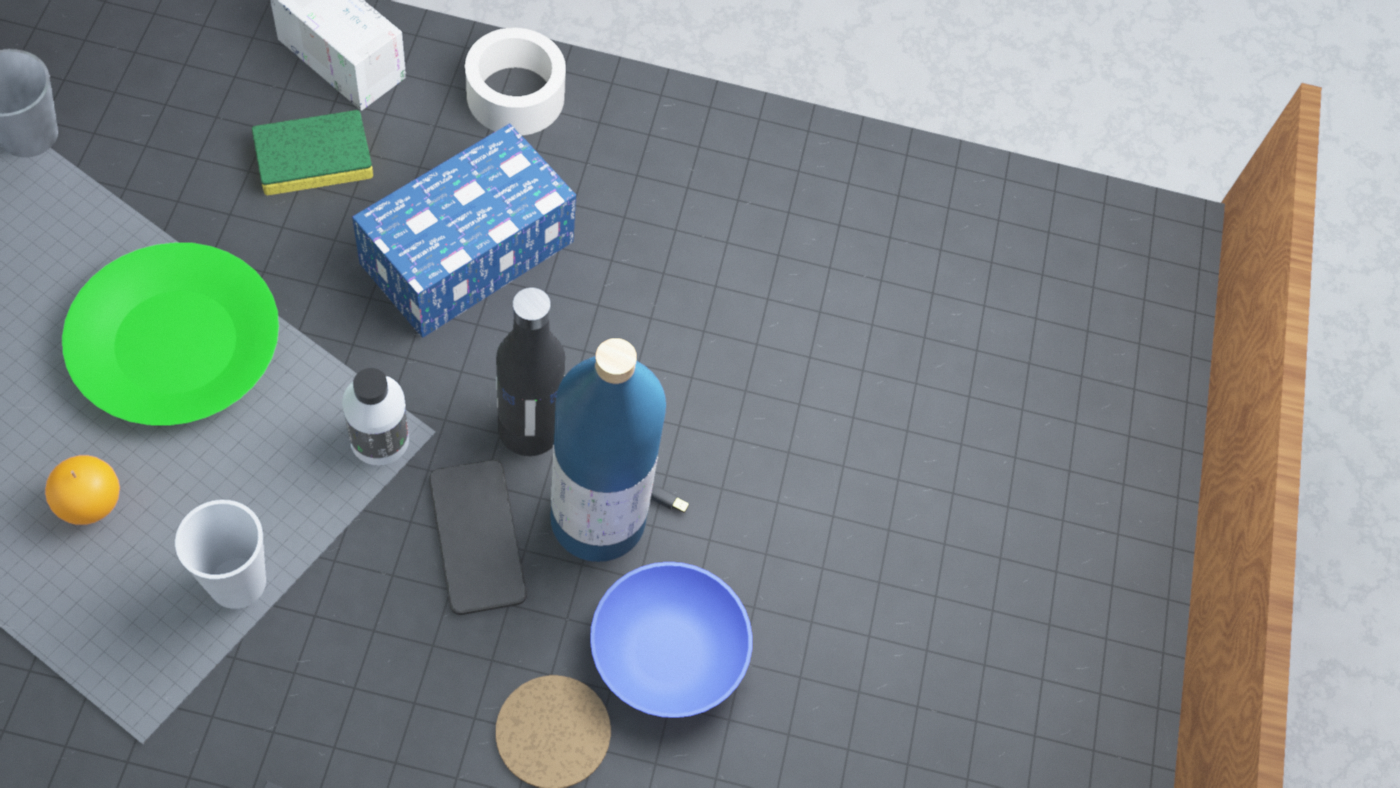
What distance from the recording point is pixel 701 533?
152.0 centimetres

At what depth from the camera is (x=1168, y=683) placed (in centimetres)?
149.7

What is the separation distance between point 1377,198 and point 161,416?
6.182 ft

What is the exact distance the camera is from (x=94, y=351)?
5.015ft

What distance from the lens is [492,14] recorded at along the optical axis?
2534 mm

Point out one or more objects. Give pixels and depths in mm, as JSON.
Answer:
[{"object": "box", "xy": [465, 229], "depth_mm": 1546}, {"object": "coaster", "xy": [553, 732], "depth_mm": 1417}]

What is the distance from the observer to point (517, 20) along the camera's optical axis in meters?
2.534

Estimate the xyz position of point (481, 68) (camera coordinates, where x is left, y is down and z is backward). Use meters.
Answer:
(0.227, -0.338, -1.706)

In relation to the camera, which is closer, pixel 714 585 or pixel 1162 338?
pixel 714 585

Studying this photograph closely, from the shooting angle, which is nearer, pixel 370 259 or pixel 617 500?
pixel 617 500

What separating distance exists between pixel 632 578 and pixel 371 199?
48.9 cm

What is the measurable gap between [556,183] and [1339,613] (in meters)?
1.280

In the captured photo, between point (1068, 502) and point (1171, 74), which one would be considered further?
point (1171, 74)

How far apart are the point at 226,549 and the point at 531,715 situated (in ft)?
1.000

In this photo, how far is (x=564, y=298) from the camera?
5.316 feet

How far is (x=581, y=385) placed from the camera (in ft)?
4.187

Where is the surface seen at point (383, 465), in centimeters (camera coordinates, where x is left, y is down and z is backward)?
(29.2, 6.6, -151.7)

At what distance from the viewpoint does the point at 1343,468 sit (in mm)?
2313
